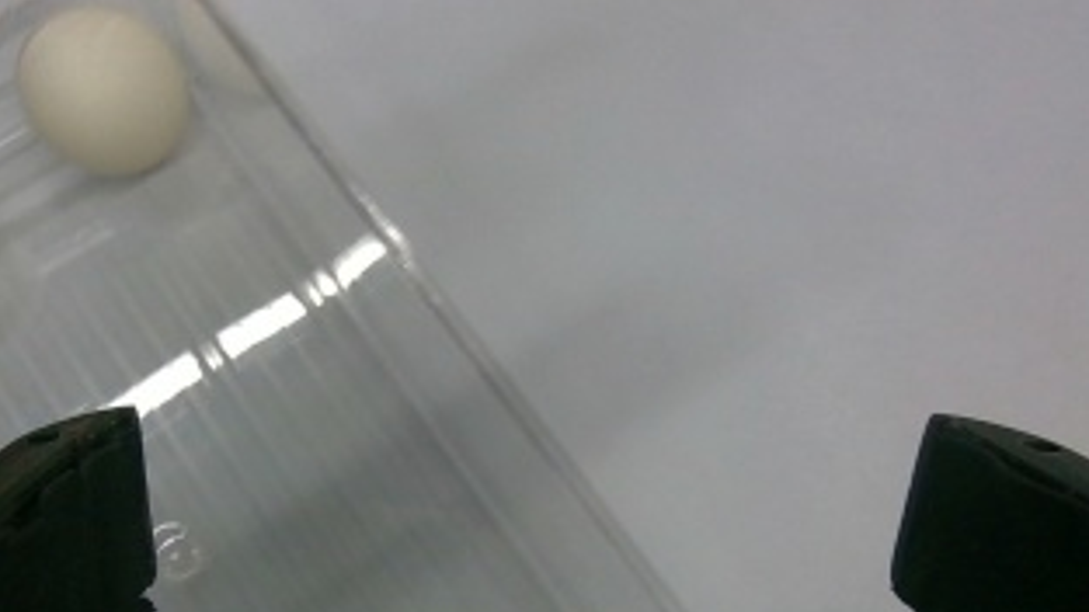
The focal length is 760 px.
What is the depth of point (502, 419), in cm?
20.9
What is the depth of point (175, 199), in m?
0.22
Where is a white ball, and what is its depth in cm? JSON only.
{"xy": [102, 74], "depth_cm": 17.8}
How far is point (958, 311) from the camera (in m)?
0.22
